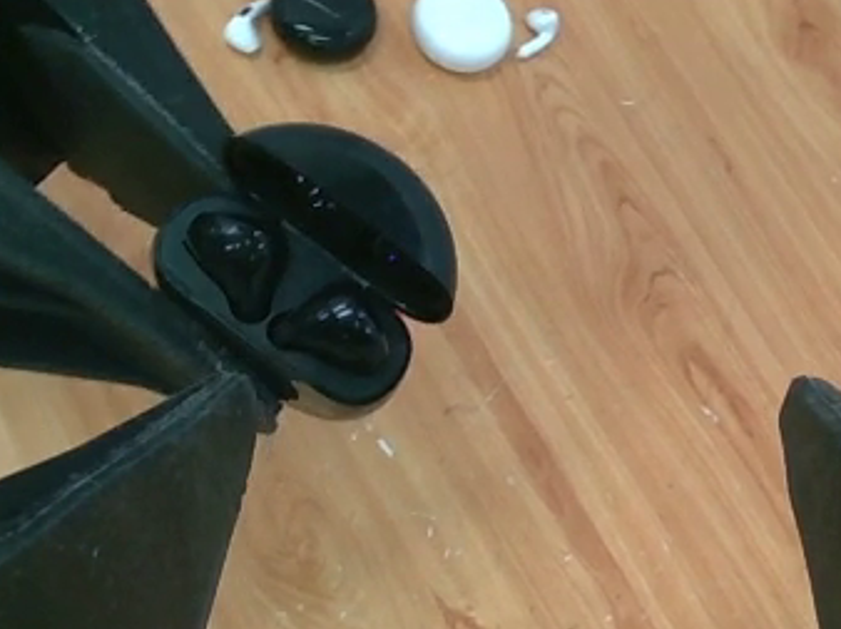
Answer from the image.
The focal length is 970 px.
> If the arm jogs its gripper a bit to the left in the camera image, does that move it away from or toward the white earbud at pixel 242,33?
Toward
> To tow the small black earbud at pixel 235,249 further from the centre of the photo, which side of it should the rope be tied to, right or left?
Left
